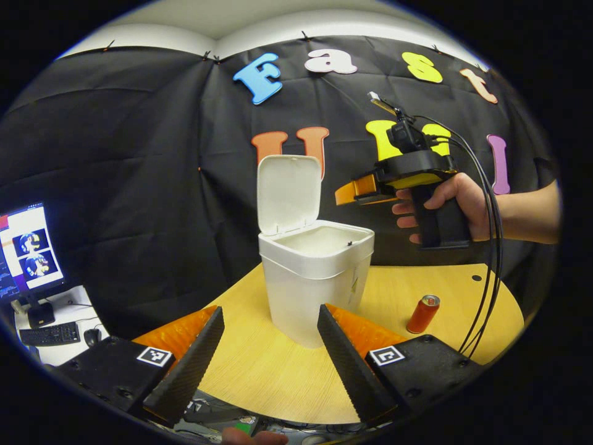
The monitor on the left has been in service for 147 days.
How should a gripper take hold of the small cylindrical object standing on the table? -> It should be grasped gently around its sides so that its thin wall is not dented.
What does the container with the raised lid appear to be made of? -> Smooth, rigid plastic
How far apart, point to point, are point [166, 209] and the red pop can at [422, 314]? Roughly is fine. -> 969 mm
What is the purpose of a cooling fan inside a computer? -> A cooling fan moves air through the computer to carry heat away from its components.
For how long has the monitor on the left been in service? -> The monitor has been in service for 147 days.
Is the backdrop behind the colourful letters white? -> No, the backdrop is black.
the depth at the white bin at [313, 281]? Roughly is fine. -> 310 mm
